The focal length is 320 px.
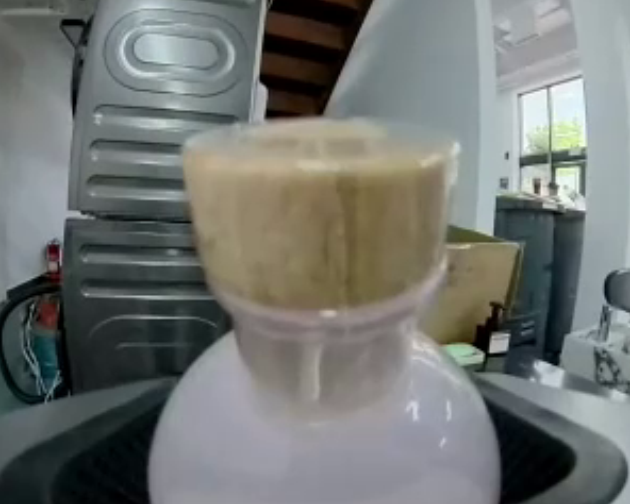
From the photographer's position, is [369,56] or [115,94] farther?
[369,56]

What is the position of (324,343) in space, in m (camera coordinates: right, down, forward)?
(0.002, 0.018, 0.063)

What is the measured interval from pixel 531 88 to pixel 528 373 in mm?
4759

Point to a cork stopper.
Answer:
[320, 217]

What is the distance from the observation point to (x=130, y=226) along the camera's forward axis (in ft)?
2.512

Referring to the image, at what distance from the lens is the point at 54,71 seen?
8.745ft

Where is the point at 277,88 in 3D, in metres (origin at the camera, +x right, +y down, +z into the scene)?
(-0.265, -1.140, 2.056)

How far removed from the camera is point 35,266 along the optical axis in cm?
309.4

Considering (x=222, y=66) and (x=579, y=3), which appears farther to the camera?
(x=579, y=3)

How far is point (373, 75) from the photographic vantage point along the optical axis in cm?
176.0

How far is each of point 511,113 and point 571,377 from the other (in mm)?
4949

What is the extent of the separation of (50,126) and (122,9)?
3351mm

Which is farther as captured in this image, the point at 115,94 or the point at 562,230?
the point at 562,230

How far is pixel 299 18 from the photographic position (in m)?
1.615

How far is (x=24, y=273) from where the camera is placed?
303.8 cm

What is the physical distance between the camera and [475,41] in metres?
0.995

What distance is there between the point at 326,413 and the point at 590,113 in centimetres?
199.1

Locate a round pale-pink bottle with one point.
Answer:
(324, 475)

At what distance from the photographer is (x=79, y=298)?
0.746 meters
